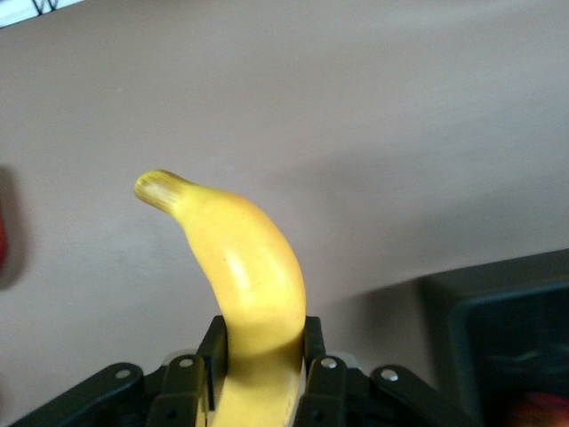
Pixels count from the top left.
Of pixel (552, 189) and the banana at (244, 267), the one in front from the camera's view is the banana at (244, 267).
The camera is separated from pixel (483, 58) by 30 cm.
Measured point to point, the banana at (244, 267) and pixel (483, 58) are 30 cm apart.
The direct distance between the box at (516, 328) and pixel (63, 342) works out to 43 cm.
